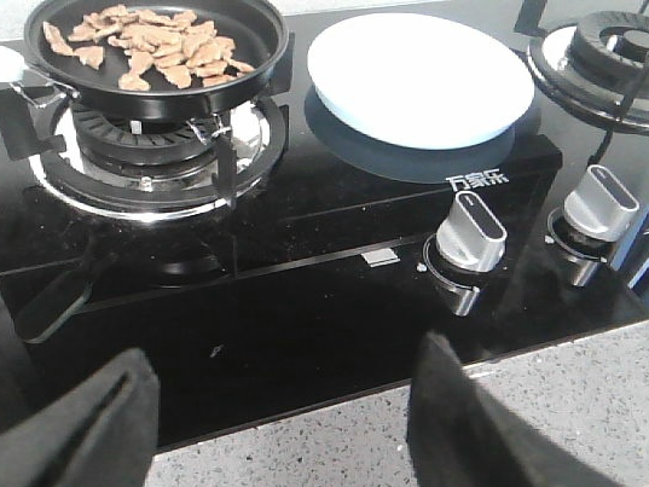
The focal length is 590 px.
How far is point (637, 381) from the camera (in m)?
0.330
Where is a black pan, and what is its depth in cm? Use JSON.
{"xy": [254, 23], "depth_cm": 42.0}
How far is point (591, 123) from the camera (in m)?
0.492
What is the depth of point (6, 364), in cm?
31.2
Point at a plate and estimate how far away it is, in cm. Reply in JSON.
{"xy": [418, 81], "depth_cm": 51.3}
